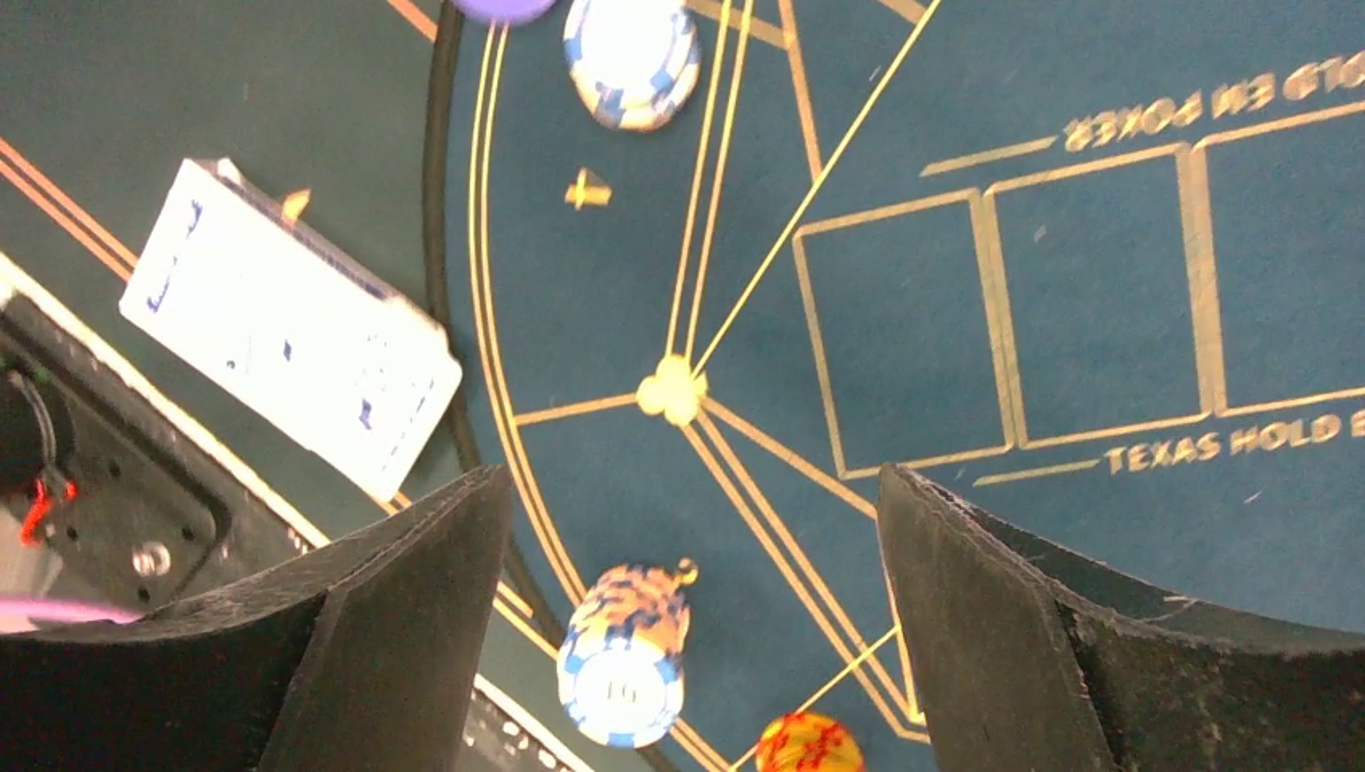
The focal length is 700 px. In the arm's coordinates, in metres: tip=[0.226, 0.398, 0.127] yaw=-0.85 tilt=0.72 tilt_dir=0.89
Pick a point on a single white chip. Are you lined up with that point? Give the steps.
Single white chip: pixel (633, 57)
Spot straight below the gripper: (732, 434)
Offset right in the image ~ -0.030 m
Offset up in the image ~ 0.125 m
Image right, in the arm's axes = (cos(yaw), sin(yaw)) = (cos(-0.85), sin(-0.85)) = (0.660, -0.751)
Image up, in the arm's axes = (-sin(yaw), cos(yaw)) = (0.751, 0.660)
Move = offset right * image right + offset up * image up = -0.030 * (0.660, -0.751) + 0.125 * (0.751, 0.660) = (0.074, 0.105) m
Target = tip + move = (0.226, 0.398) + (0.074, 0.105) = (0.300, 0.503) m
Distance to move = sqrt(0.074**2 + 0.105**2) = 0.128 m
Lined up (within 0.02 m)? 0.128 >= 0.02, so no
